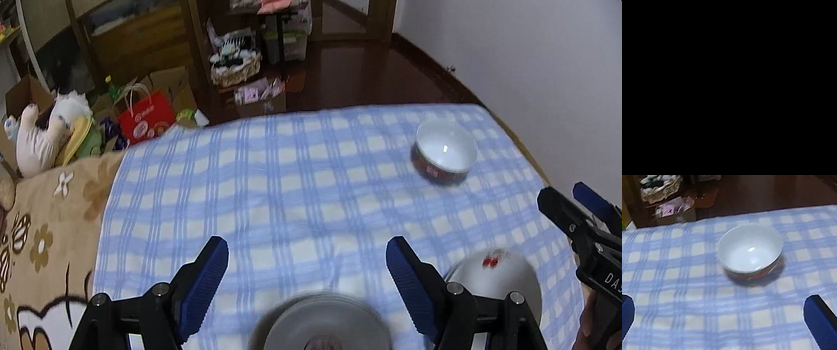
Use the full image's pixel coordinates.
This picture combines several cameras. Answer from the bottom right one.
What's the camera's distance to the white bowl at (750, 253)? Answer: 36.8 cm
What's the distance to point (813, 348) from the camera position? Answer: 25.1 cm
Camera distance of point (622, 251)? Answer: 43.1 cm
